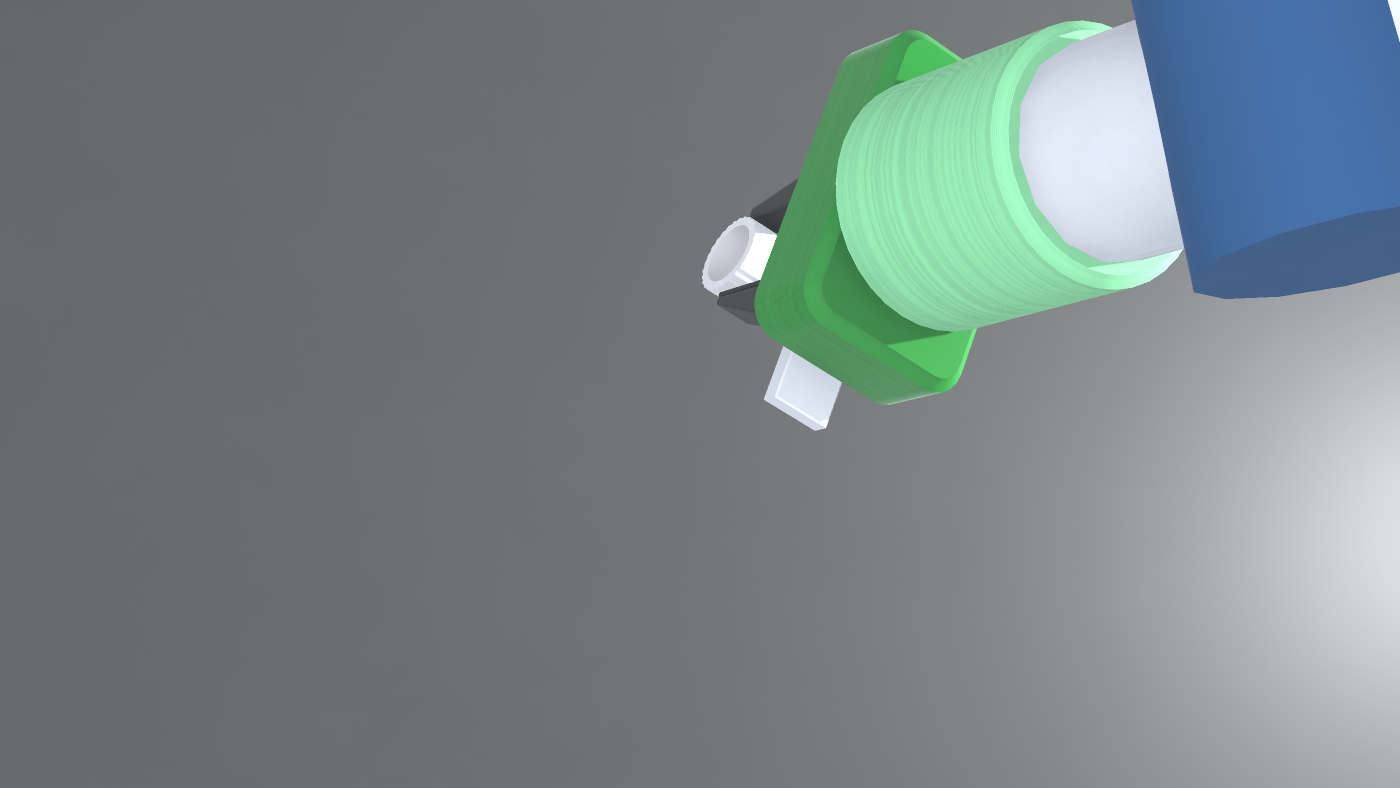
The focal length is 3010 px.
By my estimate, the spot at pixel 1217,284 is 66.6 centimetres from the camera.
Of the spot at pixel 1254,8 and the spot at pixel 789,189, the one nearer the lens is the spot at pixel 1254,8.
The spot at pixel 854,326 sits 76.2 centimetres from the camera.
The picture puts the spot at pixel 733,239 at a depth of 85.7 centimetres.
